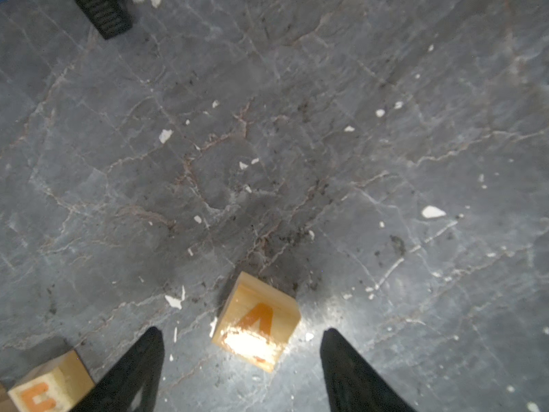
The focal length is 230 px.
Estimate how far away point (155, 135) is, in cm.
10.2
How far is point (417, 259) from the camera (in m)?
0.102
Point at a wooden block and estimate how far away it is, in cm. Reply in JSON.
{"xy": [260, 316], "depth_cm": 9.7}
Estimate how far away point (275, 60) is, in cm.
9.4
